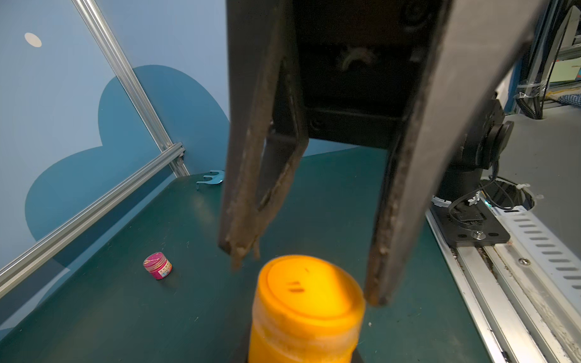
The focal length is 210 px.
Tell me the distance from the viewpoint to the orange lid at [307, 290]. Give it in m. Format: JSON
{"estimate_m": 0.062}
Quick one: the surface at [322, 301] nearer the lens than the surface at [472, 245]? Format: JSON
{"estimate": true}
What's nearer the camera in this picture, the surface at [502, 134] or the surface at [157, 9]? Format: JSON
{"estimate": "surface at [502, 134]"}
is the surface at [197, 351] closer than 0.1m to the camera
Format: JSON
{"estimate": false}
Which one is less deep in the scene, the surface at [193, 269] or the surface at [397, 335]? Format: JSON
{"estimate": "surface at [397, 335]"}
